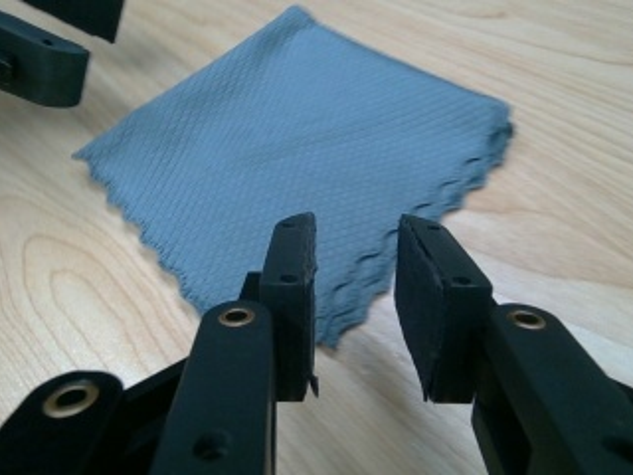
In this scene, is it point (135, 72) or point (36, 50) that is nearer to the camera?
point (36, 50)

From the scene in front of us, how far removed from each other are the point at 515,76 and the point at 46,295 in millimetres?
203

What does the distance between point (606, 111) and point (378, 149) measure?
92mm

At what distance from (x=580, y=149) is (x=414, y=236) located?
0.11m

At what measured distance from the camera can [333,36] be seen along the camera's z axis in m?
0.20

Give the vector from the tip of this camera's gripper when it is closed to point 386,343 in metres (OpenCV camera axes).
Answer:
(0.011, 0.025, 0.015)

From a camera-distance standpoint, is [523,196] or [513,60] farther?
[513,60]

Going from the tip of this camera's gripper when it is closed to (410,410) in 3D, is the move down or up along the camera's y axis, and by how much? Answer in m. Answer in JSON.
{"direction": "down", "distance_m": 0.041}

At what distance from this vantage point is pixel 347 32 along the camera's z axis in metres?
0.21

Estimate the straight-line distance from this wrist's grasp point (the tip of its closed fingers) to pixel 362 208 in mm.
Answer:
45

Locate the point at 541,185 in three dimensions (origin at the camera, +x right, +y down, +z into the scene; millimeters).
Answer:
(80, -19, 152)

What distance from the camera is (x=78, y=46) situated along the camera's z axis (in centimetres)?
14.2

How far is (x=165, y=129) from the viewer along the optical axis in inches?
7.07

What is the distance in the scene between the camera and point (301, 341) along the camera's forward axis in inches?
2.64

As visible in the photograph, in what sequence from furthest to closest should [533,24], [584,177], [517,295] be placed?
[533,24] → [584,177] → [517,295]

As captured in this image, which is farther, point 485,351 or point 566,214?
point 566,214

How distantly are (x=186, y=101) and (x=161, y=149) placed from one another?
2.5 centimetres

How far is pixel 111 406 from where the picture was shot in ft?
0.17

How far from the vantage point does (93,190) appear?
0.17 metres

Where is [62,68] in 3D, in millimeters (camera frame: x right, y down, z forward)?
(-83, -55, 140)

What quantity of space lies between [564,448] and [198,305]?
112 millimetres

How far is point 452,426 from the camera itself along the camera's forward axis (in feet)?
0.37

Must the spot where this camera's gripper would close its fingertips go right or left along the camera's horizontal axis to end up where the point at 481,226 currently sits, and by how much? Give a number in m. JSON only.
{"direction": "right", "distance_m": 0.046}

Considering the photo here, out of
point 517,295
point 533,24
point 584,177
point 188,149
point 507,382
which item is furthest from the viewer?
point 533,24

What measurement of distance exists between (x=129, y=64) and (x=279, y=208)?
0.13 meters

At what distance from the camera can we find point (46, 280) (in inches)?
5.96

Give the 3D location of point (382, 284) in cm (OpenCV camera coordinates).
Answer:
(2.1, 1.5, 13.6)
